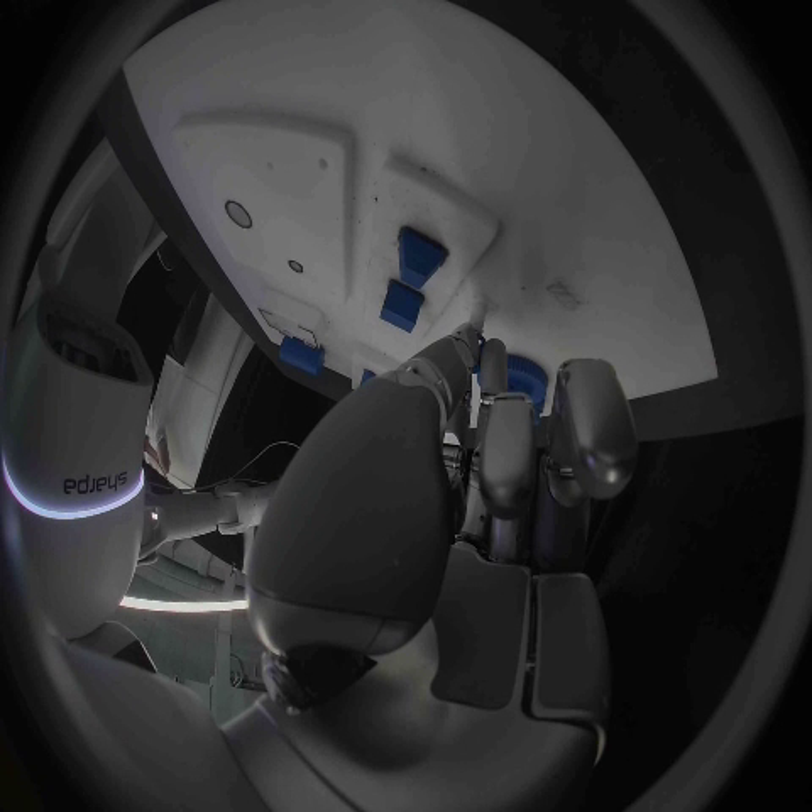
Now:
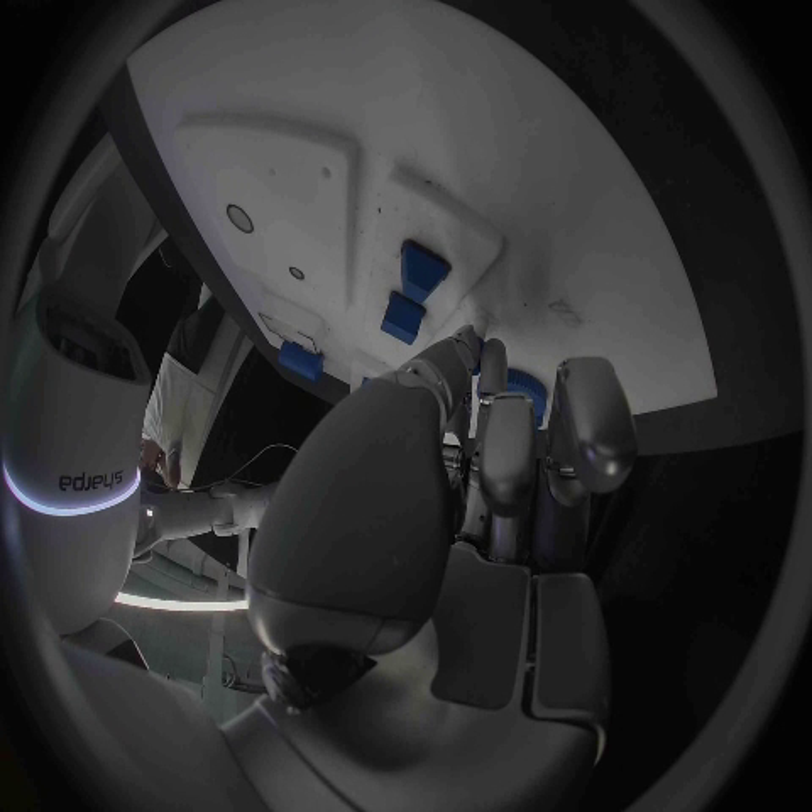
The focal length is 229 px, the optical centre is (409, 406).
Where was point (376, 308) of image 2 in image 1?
[375, 298]
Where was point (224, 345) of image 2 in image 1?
[225, 345]
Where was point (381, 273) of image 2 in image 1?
[379, 261]
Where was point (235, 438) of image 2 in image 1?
[239, 438]
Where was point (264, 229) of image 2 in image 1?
[263, 224]
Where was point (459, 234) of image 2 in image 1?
[455, 219]
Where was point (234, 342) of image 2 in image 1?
[235, 341]
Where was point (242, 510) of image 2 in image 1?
[246, 508]
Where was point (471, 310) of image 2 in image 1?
[469, 295]
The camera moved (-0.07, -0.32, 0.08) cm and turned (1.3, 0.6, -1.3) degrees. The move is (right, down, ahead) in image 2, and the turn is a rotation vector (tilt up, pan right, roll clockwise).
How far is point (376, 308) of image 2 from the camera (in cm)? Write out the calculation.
In image 1: (375, 298)
Lens distortion: too large to triangulate
Depth by eye ≈ 14.7 cm
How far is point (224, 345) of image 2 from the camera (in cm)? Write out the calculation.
In image 1: (225, 345)
Lens distortion: too large to triangulate
Depth by eye ≈ 138.0 cm
